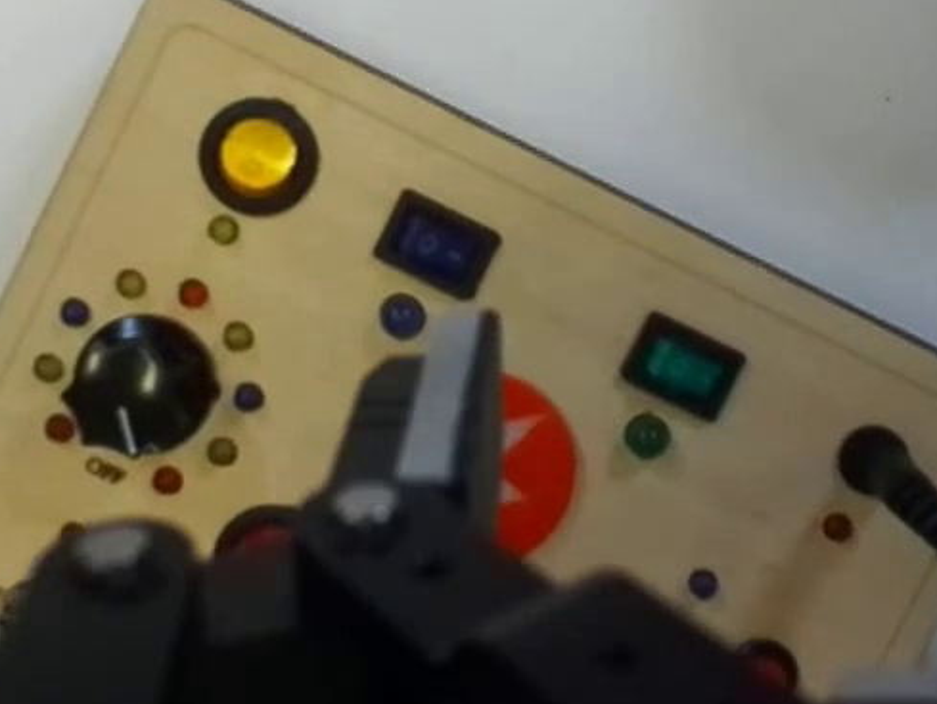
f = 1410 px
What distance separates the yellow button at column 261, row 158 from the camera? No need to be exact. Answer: Approximately 11 in.
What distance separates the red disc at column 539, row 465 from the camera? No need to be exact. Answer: Approximately 11 in.
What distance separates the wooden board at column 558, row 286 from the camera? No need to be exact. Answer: Approximately 11 in.
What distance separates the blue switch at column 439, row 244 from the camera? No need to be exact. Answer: Approximately 11 in.
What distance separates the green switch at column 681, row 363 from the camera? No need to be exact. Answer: Approximately 11 in.
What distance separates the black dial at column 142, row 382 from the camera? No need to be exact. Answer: Approximately 10 in.
